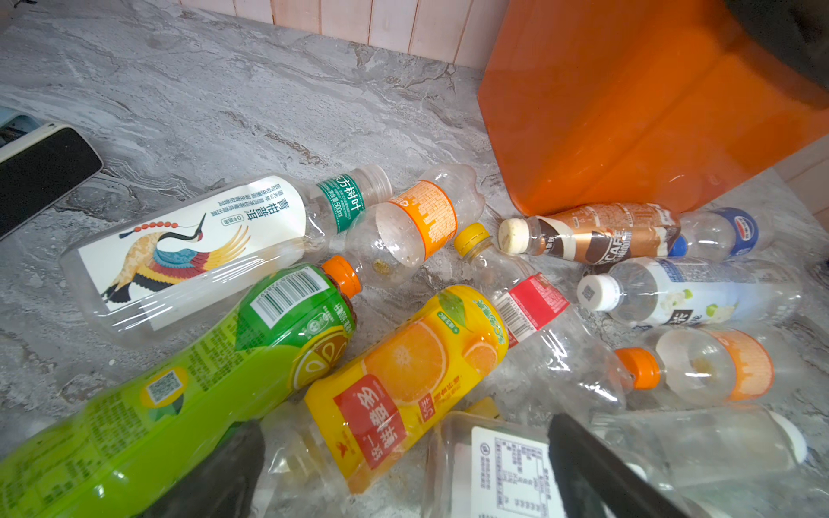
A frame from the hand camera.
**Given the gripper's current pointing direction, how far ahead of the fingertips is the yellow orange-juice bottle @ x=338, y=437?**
0.030 meters

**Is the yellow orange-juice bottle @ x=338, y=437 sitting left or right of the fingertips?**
left

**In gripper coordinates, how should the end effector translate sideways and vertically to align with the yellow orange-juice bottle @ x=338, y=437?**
0.032 meters left, then 0.044 meters down

